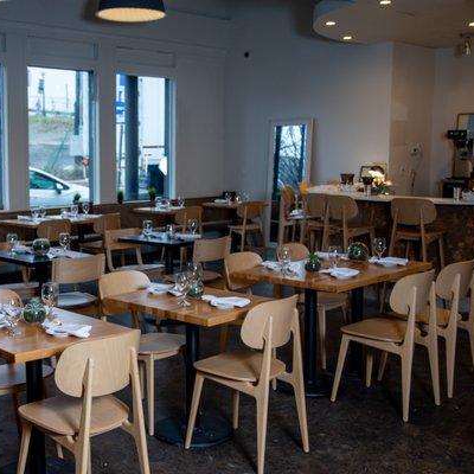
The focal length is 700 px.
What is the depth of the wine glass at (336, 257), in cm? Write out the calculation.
Opposite edges: (335, 245), (336, 267)
True span ≈ 15.8 cm
Apparent span = √((336 - 335)² + (267 - 245)²) = 22 px
Depth = focal length · true span / apparent span = 700 · 15.8 / 22 = 502.7 cm
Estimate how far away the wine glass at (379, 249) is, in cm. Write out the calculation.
Opposite edges: (379, 237), (380, 258)
True span ≈ 14.8 cm
Apparent span = √((380 - 379)² + (258 - 237)²) = 21 px
Depth = focal length · true span / apparent span = 700 · 14.8 / 21 = 493.3 cm
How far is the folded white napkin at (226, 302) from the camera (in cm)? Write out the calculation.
Opposite edges: (201, 299), (250, 301)
True span ≈ 25.8 cm
Apparent span = √((250 - 201)² + (301 - 299)²) = 49 px
Depth = focal length · true span / apparent span = 700 · 25.8 / 49 = 368.6 cm
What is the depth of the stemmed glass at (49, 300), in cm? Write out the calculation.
Opposite edges: (49, 281), (49, 319)
True span ≈ 17.9 cm
Apparent span = 319 - 281 = 38 px
Depth = focal length · true span / apparent span = 700 · 17.9 / 38 = 329.7 cm
